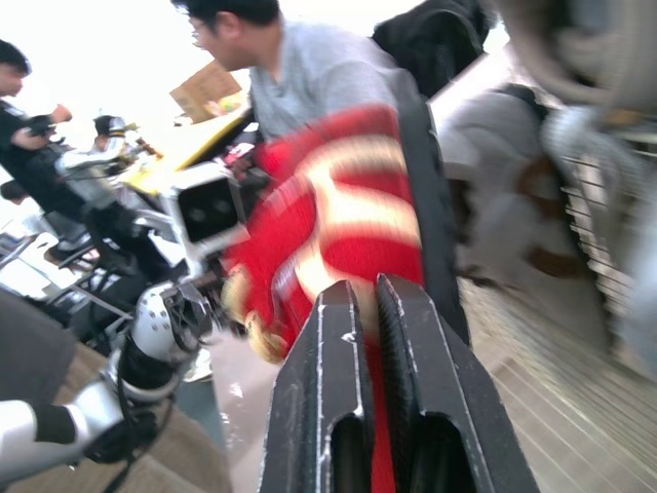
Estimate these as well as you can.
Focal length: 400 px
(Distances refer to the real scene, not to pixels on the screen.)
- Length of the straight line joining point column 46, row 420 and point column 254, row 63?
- around 80.5 centimeters
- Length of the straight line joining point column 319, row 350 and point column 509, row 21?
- around 17.7 centimeters
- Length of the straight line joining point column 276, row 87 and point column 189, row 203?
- around 73.1 centimeters
